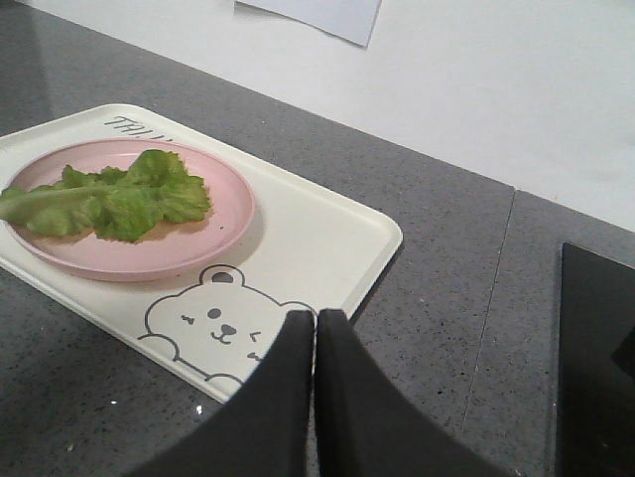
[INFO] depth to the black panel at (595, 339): 432 millimeters
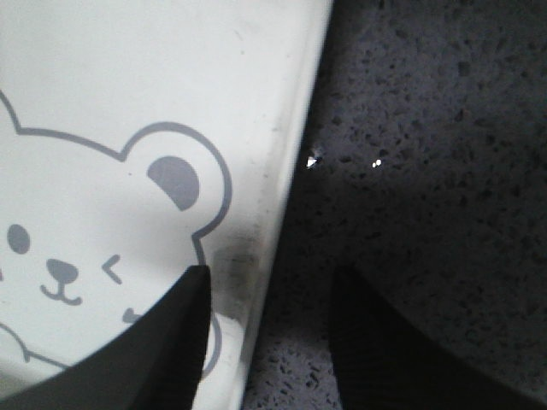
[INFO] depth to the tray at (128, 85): 115 millimeters
